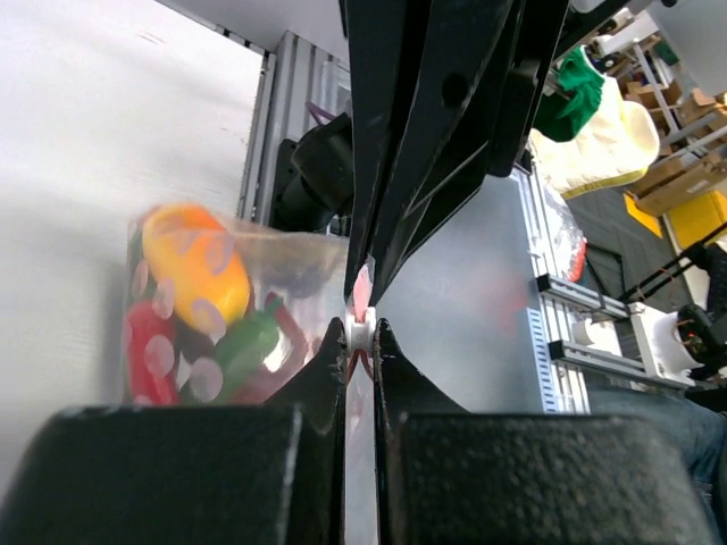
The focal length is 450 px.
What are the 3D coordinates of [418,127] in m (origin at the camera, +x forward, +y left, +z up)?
(0.136, -0.016, 0.046)

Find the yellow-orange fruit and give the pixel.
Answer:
[202,263]

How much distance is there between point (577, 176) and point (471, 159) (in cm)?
174.5

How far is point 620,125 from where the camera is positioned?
173.1 centimetres

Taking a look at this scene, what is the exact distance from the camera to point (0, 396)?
321mm

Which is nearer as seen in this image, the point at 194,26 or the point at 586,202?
the point at 194,26

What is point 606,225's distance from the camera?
3.135 m

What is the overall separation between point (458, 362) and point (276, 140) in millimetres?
376

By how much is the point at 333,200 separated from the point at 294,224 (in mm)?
89

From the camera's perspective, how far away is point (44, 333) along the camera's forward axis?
0.350 metres

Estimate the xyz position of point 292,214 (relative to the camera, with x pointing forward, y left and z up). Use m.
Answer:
(0.502, 0.085, 0.070)

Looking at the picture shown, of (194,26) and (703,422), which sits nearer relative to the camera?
(194,26)

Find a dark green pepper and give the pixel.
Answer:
(244, 346)

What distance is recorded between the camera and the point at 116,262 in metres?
0.401

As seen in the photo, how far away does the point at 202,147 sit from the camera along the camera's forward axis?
1.643 ft

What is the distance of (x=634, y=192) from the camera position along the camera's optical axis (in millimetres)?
3747

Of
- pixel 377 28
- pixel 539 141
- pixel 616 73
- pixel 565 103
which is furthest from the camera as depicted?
pixel 616 73

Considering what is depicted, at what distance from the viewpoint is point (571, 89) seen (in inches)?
46.68

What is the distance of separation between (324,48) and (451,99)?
2.100ft
